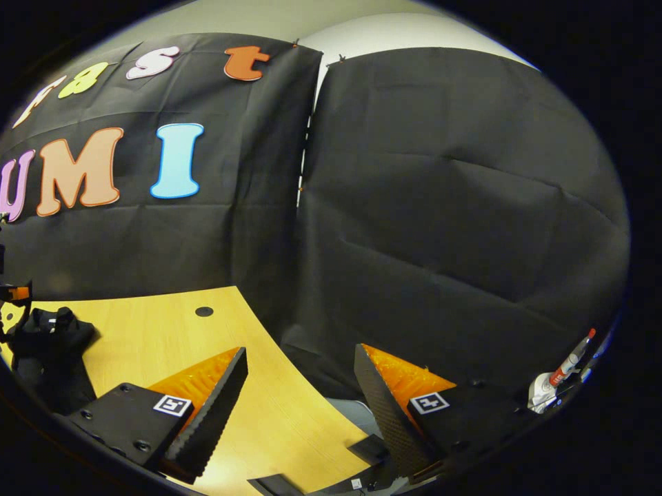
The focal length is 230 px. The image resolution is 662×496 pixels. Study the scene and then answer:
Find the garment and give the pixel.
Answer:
[54, 351]

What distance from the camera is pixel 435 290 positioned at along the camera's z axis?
622mm

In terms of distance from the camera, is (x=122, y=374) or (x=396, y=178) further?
(x=396, y=178)

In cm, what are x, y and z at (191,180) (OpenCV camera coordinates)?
(-46.4, -27.9, 64.6)

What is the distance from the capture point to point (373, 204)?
0.759 metres

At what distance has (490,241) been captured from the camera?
503mm

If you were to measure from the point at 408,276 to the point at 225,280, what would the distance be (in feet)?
2.254

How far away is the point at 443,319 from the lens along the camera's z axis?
0.599 m

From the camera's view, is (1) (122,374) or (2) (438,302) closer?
(1) (122,374)

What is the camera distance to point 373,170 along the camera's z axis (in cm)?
74.6

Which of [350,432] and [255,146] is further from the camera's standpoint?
[255,146]

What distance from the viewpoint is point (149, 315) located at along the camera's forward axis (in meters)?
0.498

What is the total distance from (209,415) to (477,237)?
26.07 inches

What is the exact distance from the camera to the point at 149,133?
1.594 feet

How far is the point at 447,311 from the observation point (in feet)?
1.946

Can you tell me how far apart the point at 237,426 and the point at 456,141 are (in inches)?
36.79

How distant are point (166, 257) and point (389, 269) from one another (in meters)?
0.770

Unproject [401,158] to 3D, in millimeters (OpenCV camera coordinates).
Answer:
(238, -331, 668)
